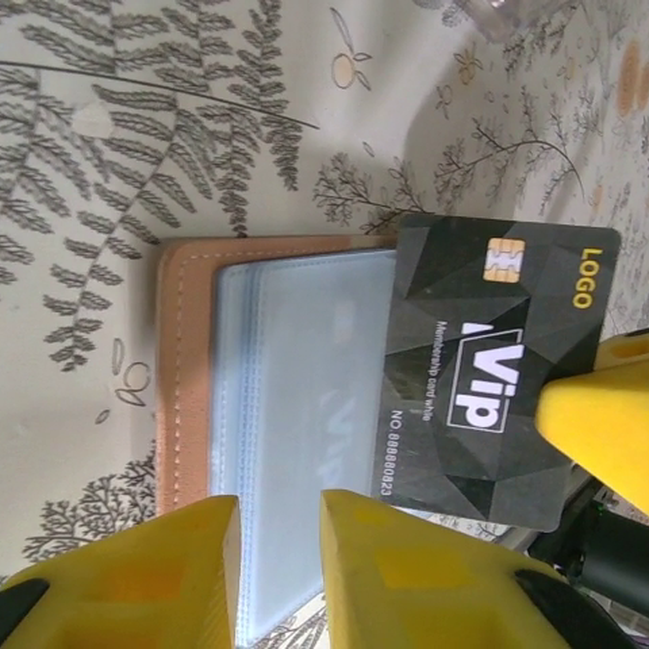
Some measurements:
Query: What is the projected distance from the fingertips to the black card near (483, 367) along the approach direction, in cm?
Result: ~5.4 centimetres
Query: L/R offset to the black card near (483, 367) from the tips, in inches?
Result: right: 2.2 inches
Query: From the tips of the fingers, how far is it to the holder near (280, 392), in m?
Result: ~0.032 metres
